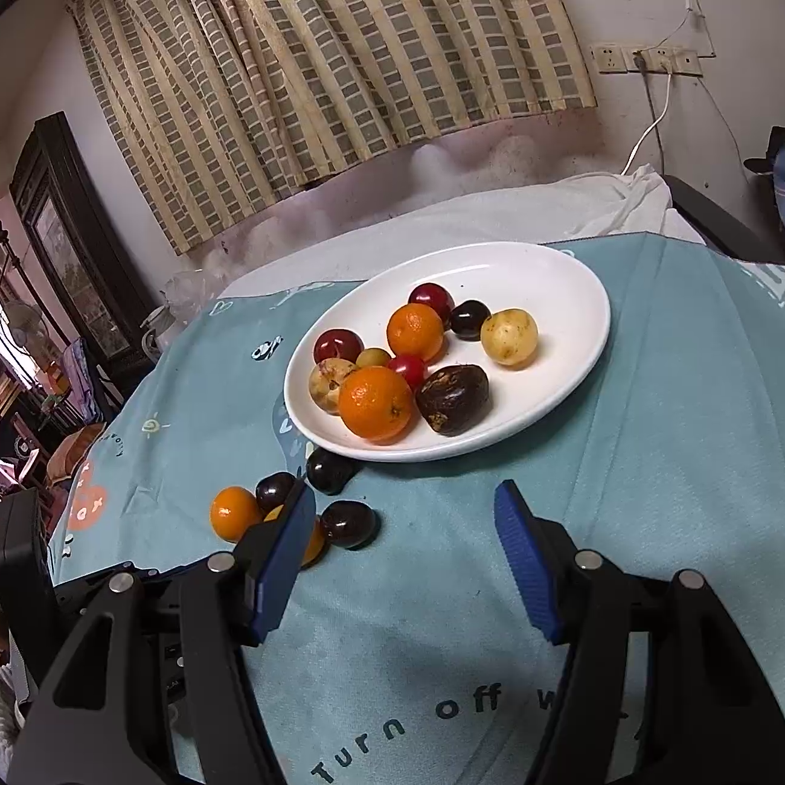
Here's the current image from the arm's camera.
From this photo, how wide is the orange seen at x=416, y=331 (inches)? Approximately 1.7 in.
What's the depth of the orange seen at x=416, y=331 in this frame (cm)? Looks like 26.7 cm.
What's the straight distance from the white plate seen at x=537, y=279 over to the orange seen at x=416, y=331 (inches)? I'd say 4.9 in.
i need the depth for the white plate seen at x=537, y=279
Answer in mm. Looks like 301 mm.
